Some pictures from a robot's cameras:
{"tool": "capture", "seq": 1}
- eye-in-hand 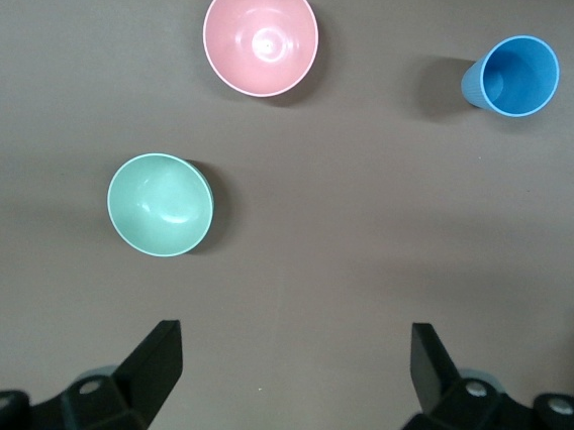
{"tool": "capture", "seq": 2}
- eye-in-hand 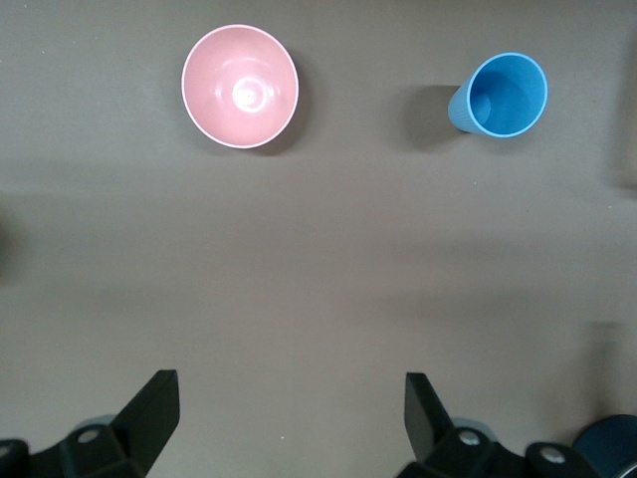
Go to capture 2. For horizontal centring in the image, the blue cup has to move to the left.
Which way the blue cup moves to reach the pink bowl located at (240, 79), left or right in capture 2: left.
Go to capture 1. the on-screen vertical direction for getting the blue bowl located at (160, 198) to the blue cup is up
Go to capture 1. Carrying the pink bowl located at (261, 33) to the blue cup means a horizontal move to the right in the frame.
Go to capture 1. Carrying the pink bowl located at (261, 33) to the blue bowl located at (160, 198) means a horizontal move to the left in the frame.
